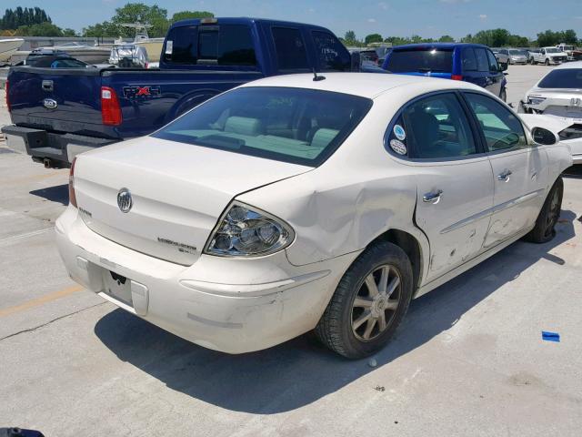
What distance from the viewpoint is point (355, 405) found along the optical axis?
2.95 meters

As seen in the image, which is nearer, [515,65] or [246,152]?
[246,152]

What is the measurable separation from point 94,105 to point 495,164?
3760 millimetres

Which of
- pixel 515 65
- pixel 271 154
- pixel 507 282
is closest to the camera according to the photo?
pixel 271 154

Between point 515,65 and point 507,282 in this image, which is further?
point 515,65

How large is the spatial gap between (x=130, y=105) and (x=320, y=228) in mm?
3500

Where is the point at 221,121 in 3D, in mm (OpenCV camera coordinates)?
(-457, -637, 3820)

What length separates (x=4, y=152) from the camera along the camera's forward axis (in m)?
9.88

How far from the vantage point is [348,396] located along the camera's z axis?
3029 mm

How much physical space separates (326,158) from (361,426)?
1.35m

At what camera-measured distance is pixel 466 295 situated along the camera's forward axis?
431 cm

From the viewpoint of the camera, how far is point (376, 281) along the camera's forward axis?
10.9 feet

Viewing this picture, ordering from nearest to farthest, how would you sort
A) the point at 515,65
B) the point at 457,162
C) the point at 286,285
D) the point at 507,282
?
1. the point at 286,285
2. the point at 457,162
3. the point at 507,282
4. the point at 515,65

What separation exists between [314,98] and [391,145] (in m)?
0.63

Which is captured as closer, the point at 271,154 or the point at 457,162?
the point at 271,154

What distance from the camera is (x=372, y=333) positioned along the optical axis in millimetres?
3396

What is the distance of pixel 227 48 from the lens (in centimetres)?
745

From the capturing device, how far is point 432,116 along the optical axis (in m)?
3.82

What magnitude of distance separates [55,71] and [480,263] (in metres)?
4.53

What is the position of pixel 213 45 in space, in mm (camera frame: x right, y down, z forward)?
(-1025, -2272, 7664)

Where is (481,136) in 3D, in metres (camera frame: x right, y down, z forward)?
(1.35, -0.59, 4.13)

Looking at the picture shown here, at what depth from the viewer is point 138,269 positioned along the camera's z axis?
9.43ft

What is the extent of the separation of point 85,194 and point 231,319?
1275 mm
